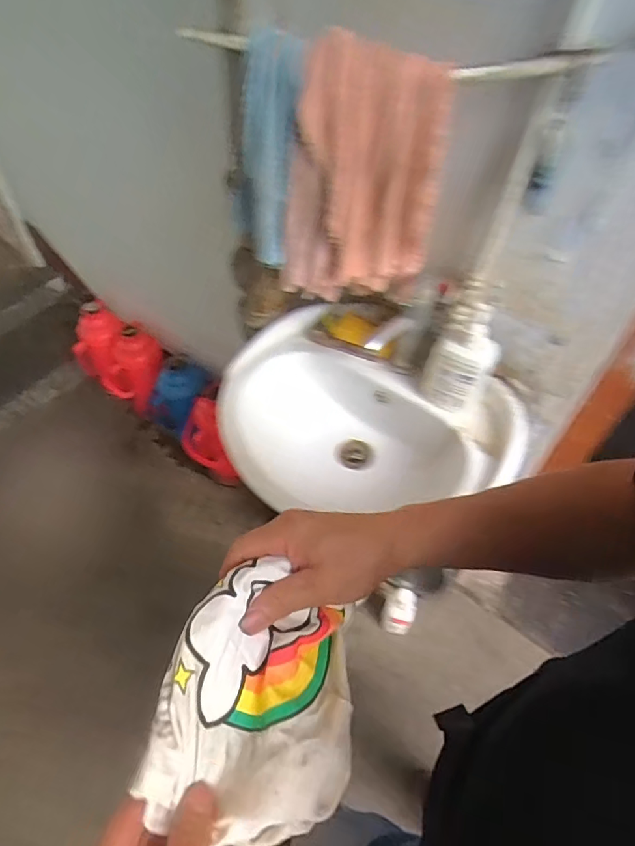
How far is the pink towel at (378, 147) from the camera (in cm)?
67.6
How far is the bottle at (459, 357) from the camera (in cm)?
80.1
